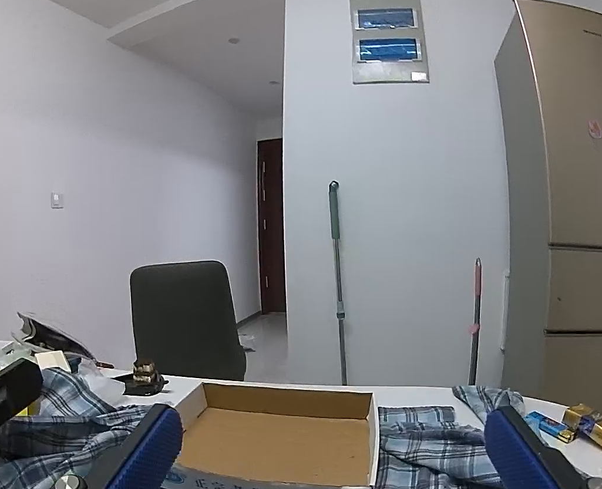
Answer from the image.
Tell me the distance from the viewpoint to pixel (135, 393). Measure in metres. 0.53 metres.
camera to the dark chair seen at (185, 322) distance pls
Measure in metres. 1.18 metres.
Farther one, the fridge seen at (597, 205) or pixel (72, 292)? Pixel (72, 292).
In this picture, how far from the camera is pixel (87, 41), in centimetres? 174 centimetres.
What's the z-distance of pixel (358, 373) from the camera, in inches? 58 inches.
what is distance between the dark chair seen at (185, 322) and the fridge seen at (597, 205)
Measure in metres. 1.36 metres.
